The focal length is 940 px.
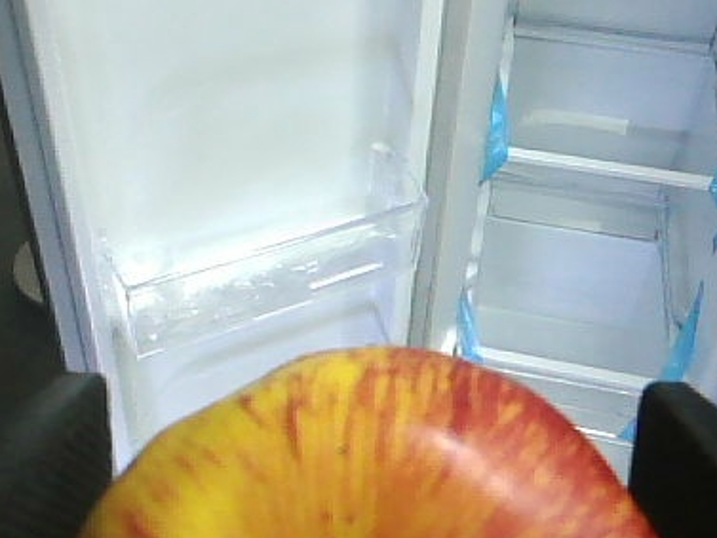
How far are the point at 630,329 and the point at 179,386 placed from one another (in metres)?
0.83

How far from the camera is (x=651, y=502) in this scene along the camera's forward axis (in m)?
0.12

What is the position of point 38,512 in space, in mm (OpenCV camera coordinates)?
(-32, 24, 98)

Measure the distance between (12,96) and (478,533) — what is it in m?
0.61

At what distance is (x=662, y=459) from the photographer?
0.11 m

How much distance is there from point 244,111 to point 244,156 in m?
0.04

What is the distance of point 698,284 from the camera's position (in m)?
1.15

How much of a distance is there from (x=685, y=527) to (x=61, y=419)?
70 millimetres

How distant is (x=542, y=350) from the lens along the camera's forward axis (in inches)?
57.95

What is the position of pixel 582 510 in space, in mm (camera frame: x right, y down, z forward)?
(22, 24, 94)

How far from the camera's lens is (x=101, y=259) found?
28.44 inches

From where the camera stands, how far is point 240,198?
78.3 cm

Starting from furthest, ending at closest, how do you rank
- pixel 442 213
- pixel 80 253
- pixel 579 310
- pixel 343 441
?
pixel 579 310, pixel 442 213, pixel 80 253, pixel 343 441

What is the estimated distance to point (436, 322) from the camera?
40.26 inches

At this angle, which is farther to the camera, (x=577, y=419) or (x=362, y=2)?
(x=577, y=419)

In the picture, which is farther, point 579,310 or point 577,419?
point 579,310

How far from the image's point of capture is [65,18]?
1.962ft

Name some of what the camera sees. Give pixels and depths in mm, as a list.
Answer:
- apple [381,537]: 91 mm
